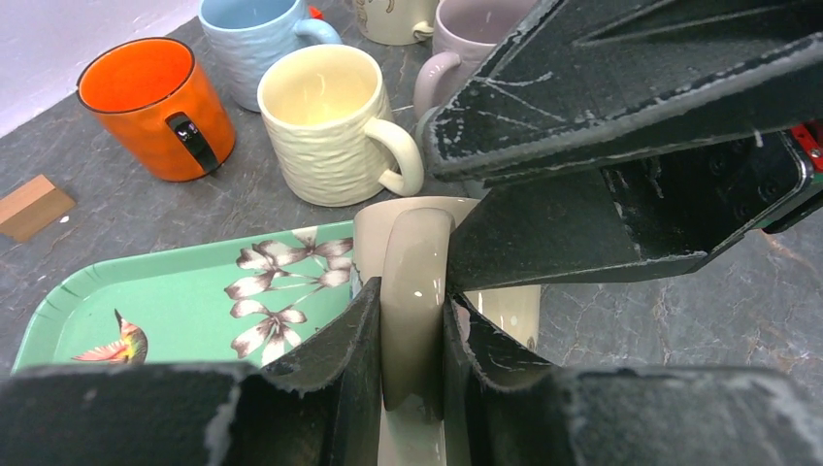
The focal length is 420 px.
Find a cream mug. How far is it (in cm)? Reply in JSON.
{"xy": [341, 145], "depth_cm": 28.7}
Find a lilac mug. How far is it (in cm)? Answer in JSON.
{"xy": [476, 23], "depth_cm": 37.3}
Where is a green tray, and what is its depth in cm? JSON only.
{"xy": [227, 300], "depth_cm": 30.0}
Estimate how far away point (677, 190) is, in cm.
13.3
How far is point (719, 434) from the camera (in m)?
0.03
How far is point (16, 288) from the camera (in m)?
0.32
